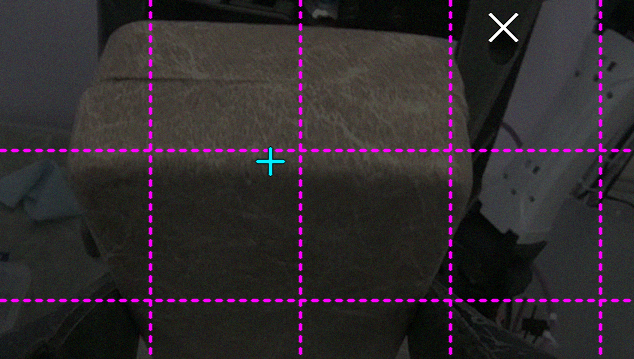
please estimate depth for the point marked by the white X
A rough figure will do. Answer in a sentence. The distance from the camera to the point marked by the white X is 6 in.
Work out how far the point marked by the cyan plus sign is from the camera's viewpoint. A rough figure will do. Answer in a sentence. The point marked by the cyan plus sign sits 3 in from the camera.
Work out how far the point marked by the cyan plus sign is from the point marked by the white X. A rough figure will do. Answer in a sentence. The Euclidean distance from the point marked by the cyan plus sign to the point marked by the white X measures 4 in.
